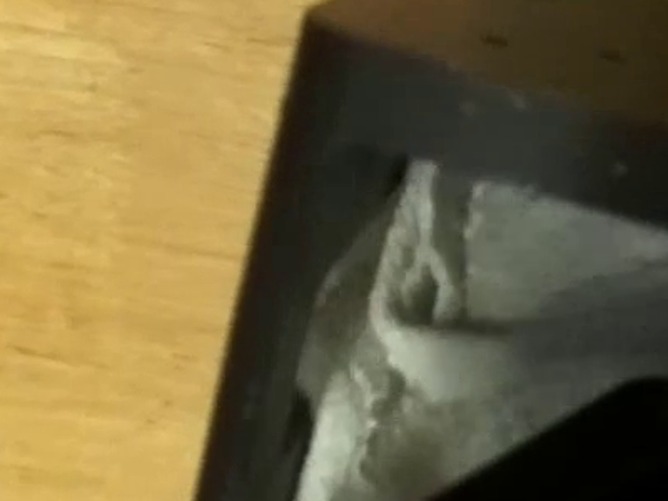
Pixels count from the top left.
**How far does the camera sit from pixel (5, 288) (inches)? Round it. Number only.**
11

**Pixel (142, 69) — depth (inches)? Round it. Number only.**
11

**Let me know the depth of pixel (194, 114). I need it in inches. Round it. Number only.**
11

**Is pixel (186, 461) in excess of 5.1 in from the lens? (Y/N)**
Y

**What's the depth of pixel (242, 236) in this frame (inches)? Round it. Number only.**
11

